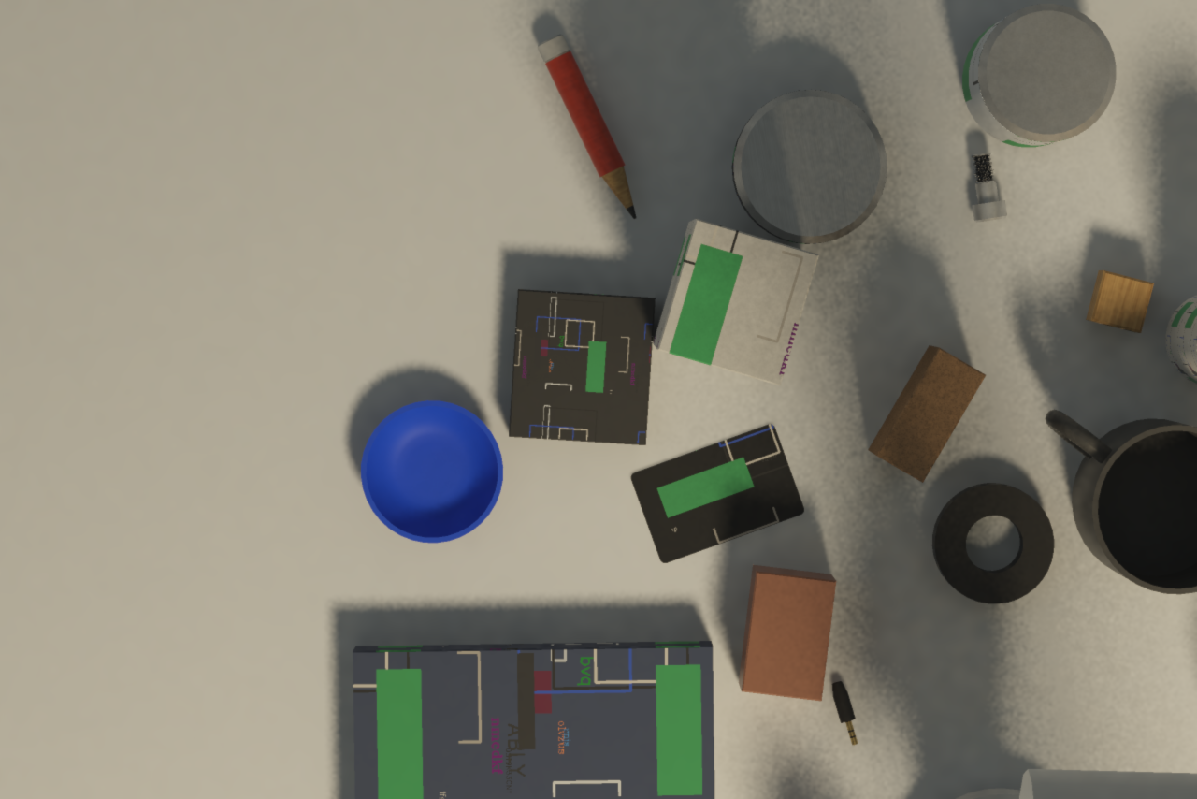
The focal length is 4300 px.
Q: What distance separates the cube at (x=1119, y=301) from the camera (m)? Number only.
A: 2.4
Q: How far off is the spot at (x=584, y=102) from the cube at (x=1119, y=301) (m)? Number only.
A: 0.3
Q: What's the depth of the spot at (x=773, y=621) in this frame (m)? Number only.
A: 2.4
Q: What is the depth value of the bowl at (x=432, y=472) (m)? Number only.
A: 2.4
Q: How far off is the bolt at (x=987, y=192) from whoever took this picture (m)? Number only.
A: 2.4
